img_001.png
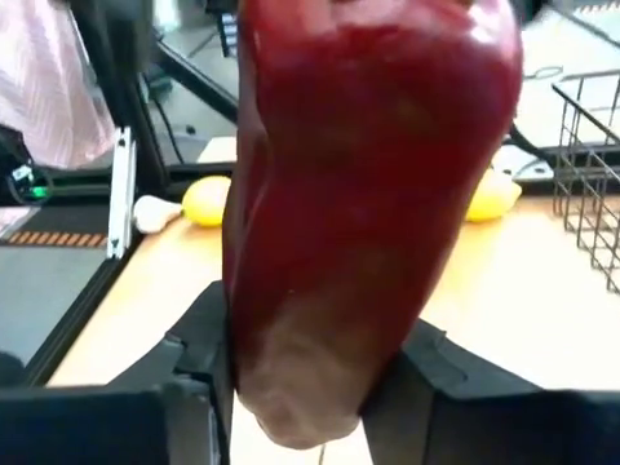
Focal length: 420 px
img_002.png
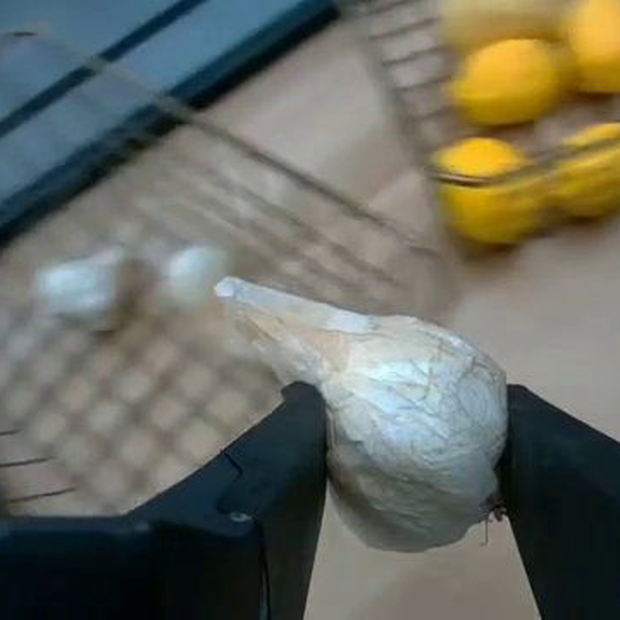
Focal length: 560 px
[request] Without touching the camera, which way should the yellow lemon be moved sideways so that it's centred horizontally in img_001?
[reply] right
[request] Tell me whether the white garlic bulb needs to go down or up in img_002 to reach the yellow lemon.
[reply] up
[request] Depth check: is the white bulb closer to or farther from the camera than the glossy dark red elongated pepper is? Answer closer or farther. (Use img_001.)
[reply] farther
